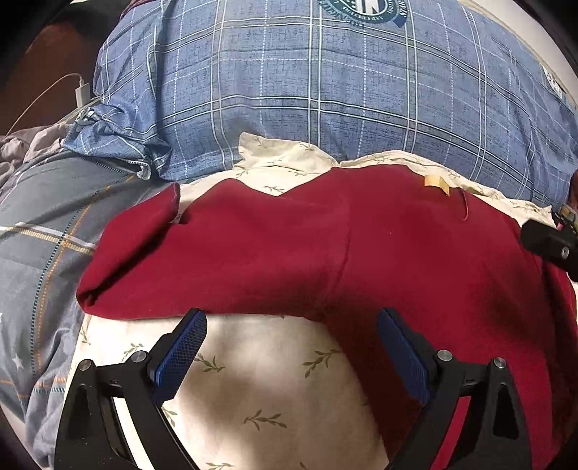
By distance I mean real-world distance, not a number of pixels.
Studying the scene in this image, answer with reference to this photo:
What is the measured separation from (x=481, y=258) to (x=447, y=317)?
0.350 ft

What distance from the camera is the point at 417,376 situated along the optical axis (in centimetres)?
6.6

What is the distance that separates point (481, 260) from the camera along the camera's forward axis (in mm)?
173

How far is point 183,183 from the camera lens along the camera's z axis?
0.345m

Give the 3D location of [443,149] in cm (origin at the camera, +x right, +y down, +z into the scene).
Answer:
(26.3, -16.7, 29.5)

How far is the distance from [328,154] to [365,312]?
27.3 cm

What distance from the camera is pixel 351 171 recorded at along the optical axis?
262mm

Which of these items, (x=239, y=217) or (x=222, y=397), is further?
(x=239, y=217)

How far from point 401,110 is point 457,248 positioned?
9.40 inches

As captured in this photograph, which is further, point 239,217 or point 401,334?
point 239,217

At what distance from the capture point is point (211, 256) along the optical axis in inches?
6.64

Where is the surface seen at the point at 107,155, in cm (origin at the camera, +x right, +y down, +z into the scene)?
(-29.2, -14.6, 24.9)

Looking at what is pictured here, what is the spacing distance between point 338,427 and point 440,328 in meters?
0.094

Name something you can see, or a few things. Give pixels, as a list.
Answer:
- white charger (82, 94)

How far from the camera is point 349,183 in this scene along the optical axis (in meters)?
0.240

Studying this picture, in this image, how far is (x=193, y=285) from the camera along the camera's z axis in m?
0.149

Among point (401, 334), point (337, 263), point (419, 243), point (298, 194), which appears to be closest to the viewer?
point (401, 334)

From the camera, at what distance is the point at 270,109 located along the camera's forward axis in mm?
294
